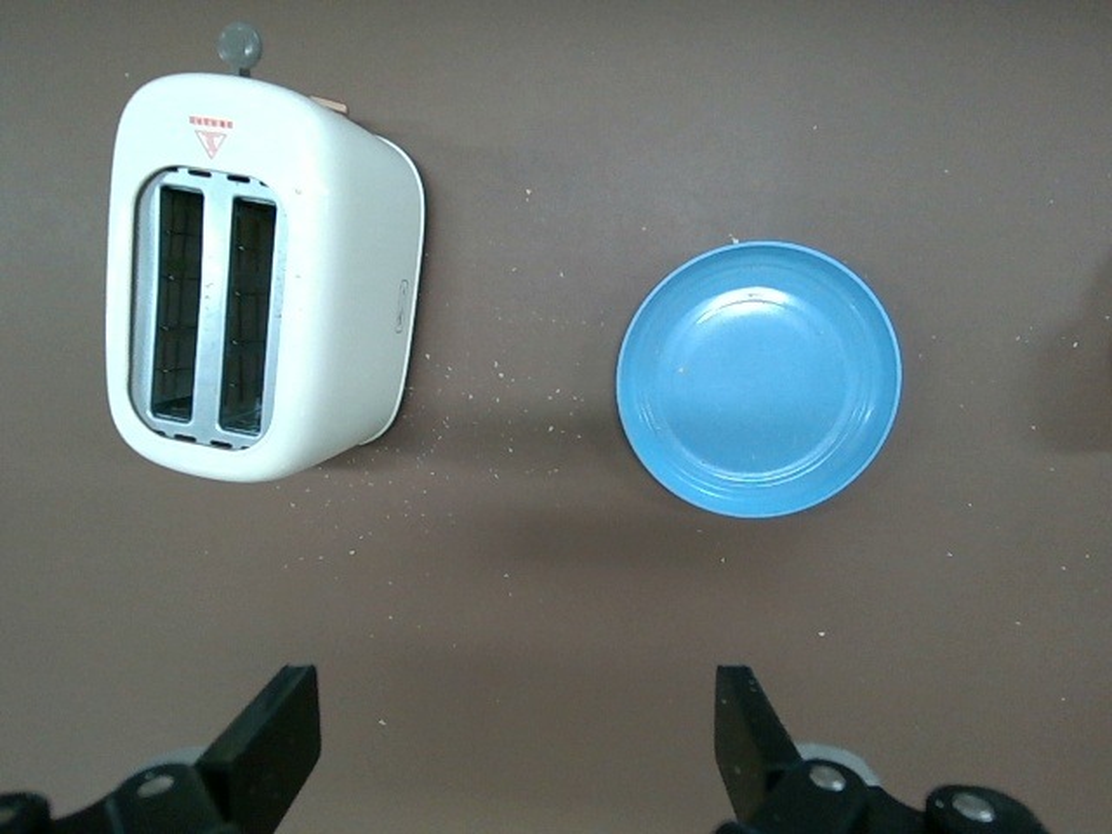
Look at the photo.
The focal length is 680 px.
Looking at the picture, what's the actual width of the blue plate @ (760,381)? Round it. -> 20 centimetres
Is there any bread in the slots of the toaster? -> No, the slots of the toaster are empty.
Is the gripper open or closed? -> The gripper is open.
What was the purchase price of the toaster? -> The purchase price of the toaster cannot be determined from the photo.
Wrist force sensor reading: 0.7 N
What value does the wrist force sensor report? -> 0.7 N
